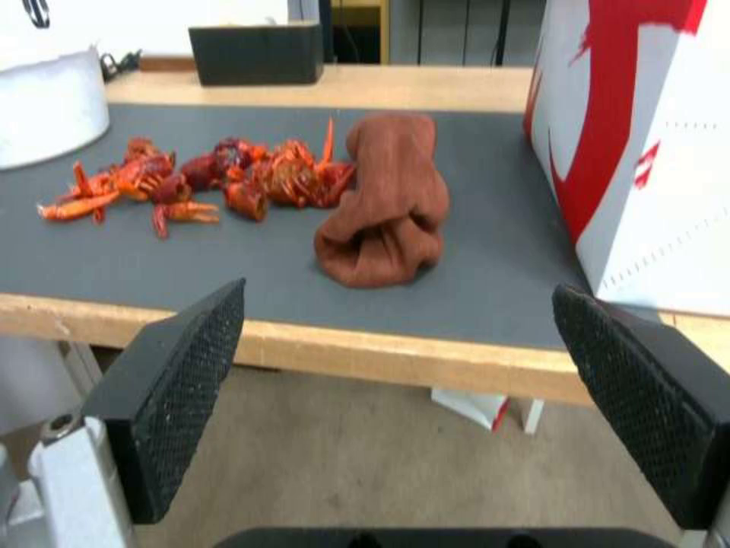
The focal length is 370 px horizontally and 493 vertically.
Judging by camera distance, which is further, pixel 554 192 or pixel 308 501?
pixel 308 501

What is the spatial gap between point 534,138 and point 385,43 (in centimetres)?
208.0

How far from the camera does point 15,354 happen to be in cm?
98.5

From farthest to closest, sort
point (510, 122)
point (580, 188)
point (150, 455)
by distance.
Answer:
point (510, 122) → point (580, 188) → point (150, 455)

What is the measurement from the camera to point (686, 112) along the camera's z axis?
205mm

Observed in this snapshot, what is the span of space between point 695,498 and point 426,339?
0.160 m

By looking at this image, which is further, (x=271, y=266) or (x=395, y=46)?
(x=395, y=46)

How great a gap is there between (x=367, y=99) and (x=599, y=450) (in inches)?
35.07

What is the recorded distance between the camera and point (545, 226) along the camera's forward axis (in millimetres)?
320

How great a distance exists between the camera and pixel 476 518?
0.880 metres

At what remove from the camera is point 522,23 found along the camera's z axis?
243.8cm

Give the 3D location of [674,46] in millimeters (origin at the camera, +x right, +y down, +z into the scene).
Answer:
(162, -91, 196)

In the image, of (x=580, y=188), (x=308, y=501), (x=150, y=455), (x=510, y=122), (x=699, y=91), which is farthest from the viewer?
(x=308, y=501)

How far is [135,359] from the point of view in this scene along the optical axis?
0.084 m

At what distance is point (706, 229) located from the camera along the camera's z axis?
0.225 metres

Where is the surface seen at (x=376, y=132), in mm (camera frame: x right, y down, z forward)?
(8, -84, 290)

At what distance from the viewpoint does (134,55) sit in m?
0.808

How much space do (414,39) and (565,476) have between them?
2.244 m

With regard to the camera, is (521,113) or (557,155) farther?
(521,113)

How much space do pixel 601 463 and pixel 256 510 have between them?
867 mm

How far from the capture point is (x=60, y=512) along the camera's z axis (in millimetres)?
61

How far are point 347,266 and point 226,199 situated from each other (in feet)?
0.473

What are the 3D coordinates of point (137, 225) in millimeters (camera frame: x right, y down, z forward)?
(-211, -34, 340)
